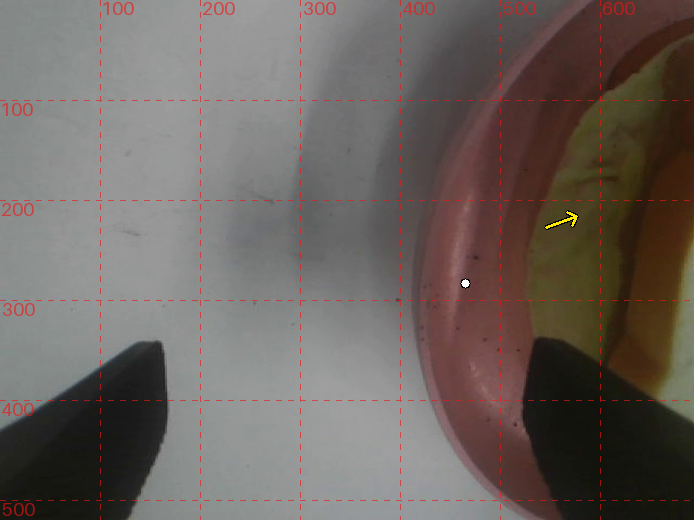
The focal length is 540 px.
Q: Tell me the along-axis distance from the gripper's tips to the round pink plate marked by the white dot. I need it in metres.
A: 0.075 m.
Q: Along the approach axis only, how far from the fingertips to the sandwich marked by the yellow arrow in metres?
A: 0.060 m.
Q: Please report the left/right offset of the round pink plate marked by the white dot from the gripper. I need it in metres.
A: 0.044 m to the right.
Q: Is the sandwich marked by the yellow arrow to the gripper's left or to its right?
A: Right.
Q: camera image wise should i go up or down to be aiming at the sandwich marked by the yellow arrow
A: Up.
